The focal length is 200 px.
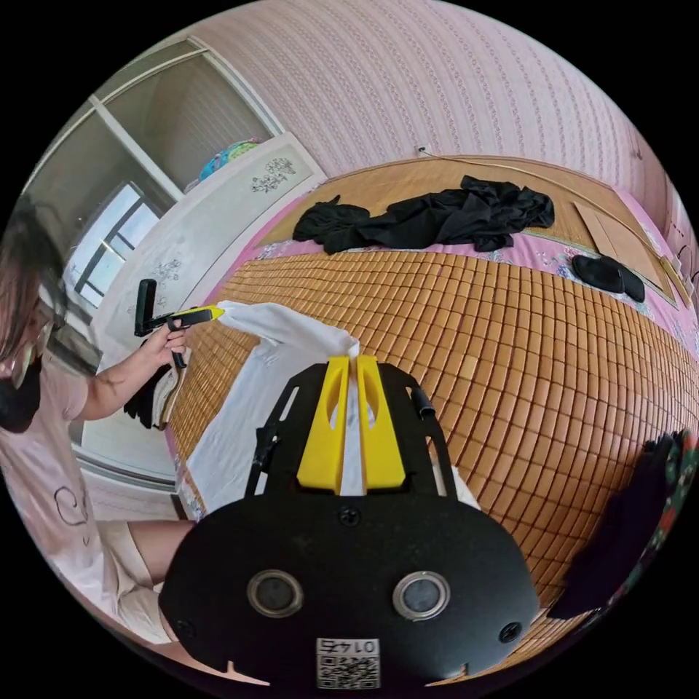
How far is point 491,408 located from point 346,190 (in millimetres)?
1254

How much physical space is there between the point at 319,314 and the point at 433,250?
0.326m

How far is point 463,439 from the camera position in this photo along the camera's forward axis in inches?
9.73

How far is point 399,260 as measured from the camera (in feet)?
1.536

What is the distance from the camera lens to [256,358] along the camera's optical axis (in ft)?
1.633

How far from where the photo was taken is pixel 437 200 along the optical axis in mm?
432

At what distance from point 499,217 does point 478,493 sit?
0.584 meters

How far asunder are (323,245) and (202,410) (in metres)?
0.666

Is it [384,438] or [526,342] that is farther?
[526,342]

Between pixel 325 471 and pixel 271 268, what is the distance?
2.914 ft

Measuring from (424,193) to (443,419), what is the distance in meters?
0.801

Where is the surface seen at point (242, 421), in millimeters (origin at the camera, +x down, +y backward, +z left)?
(153, -433, 260)

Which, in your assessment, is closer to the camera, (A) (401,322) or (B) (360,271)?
(A) (401,322)

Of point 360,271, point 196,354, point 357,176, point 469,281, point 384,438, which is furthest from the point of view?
point 357,176

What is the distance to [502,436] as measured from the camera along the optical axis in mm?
223

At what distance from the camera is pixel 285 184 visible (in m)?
1.108

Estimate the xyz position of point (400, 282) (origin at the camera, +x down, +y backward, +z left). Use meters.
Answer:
(-0.170, -0.433, -0.112)

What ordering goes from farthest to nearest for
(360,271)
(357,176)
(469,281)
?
(357,176), (360,271), (469,281)

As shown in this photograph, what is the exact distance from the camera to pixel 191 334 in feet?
2.941

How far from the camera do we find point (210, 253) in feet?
3.104

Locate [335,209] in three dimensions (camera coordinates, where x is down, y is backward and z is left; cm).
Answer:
(-61.9, -72.2, 6.7)

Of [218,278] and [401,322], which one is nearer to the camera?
[401,322]

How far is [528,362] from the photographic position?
0.247m
